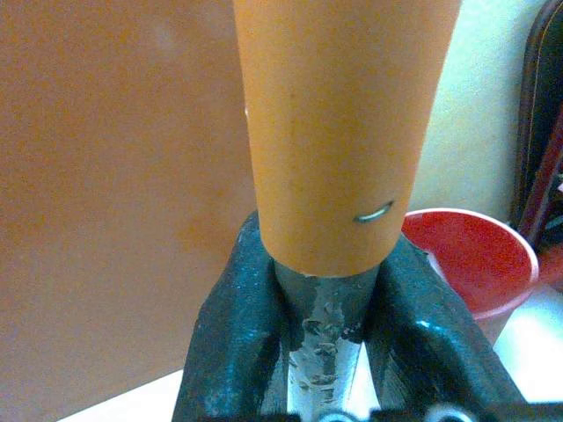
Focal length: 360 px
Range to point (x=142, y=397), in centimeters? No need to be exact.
~86 cm.

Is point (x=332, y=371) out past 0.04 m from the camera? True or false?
True.

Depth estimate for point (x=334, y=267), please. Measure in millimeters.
~60 mm.

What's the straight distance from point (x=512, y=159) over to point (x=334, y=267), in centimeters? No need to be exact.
~89 cm.

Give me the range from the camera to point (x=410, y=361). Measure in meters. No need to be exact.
~0.06 m.

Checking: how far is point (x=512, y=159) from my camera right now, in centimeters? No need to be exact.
~79 cm.

